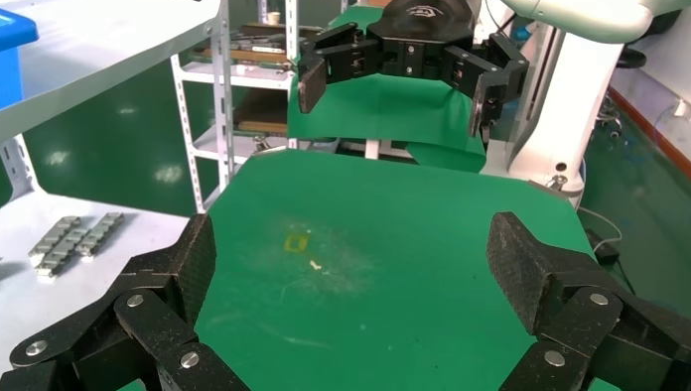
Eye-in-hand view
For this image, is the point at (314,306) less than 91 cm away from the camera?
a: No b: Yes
b
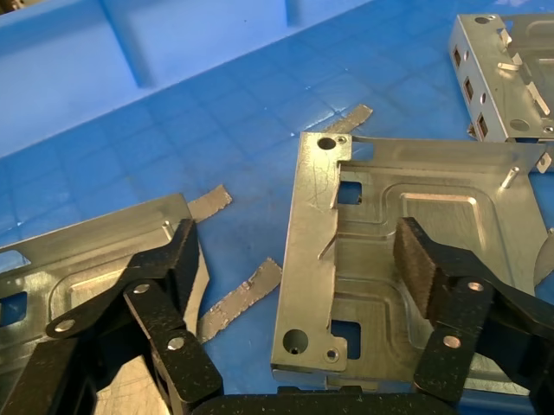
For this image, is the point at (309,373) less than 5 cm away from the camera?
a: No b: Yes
a
